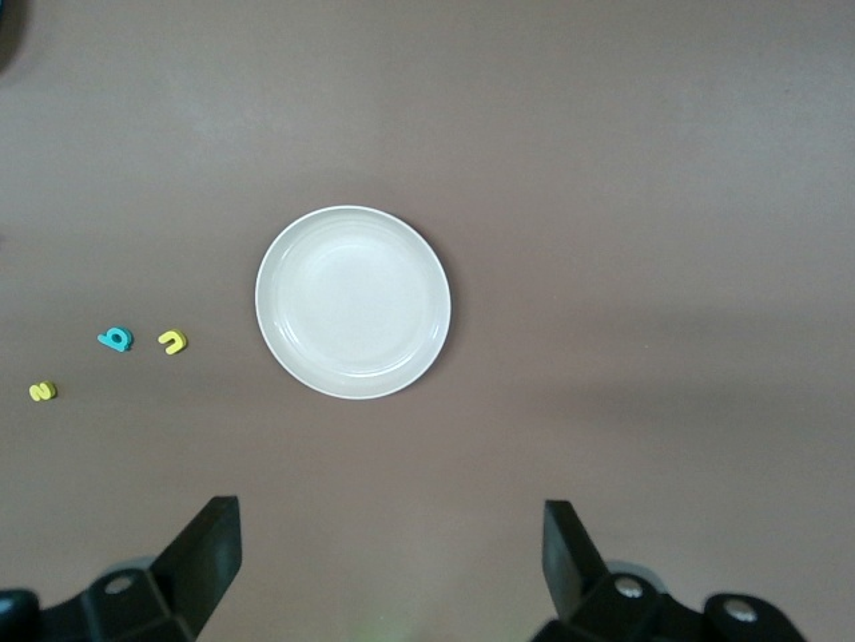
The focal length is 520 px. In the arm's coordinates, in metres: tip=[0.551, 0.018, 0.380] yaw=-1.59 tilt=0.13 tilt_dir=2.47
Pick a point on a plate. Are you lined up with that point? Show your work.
Plate: pixel (352, 288)
Spot straight below the gripper: (444, 304)
Gap right in the picture ≈ -0.096 m
Gap up in the picture ≈ 0.014 m
Picture right, in the arm's axes = (cos(yaw), sin(yaw)) = (cos(-1.59), sin(-1.59)) = (-0.019, -1.000)
Picture up, in the arm's axes = (-sin(yaw), cos(yaw)) = (1.000, -0.019)
Move = gap right · picture right + gap up · picture up = -0.096 · (-0.019, -1.000) + 0.014 · (1.000, -0.019) = (0.016, 0.096) m
Target = tip + move = (0.551, 0.018) + (0.016, 0.096) = (0.567, 0.114) m
Length of the move = √(0.016² + 0.096²) = 0.097 m
Lined up (within 0.02 m)? 0.097 ≥ 0.02, so no
